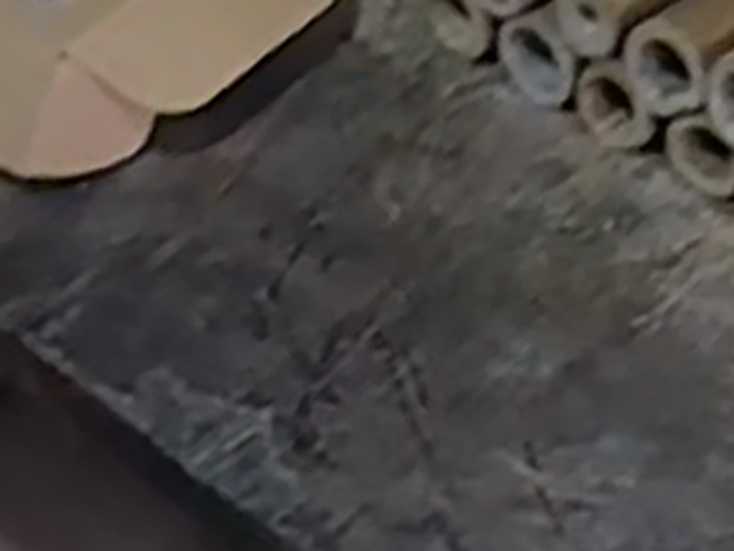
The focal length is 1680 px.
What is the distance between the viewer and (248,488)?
79.4 centimetres

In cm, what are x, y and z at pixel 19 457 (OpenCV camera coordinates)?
(-30.0, 15.9, 153.3)

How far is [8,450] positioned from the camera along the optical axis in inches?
60.58

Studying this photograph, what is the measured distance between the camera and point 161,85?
0.970m

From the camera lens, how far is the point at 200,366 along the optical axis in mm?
856

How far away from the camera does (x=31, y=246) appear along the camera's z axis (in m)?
0.931

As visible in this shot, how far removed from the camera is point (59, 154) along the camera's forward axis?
96.1cm

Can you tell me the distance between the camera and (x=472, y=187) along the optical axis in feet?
3.126

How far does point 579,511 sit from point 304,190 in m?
0.283

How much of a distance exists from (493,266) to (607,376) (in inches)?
4.01

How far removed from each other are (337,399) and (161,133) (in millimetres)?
232

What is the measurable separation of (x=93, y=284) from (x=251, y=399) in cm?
12.5

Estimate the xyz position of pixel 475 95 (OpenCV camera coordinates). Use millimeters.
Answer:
(66, -109, 1021)

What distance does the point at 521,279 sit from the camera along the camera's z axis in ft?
2.927

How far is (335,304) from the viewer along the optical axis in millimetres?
882

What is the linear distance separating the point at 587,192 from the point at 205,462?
0.895 ft

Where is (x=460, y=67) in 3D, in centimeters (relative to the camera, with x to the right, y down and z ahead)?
(5.7, -12.8, 103.5)

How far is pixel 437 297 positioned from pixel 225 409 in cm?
12.7
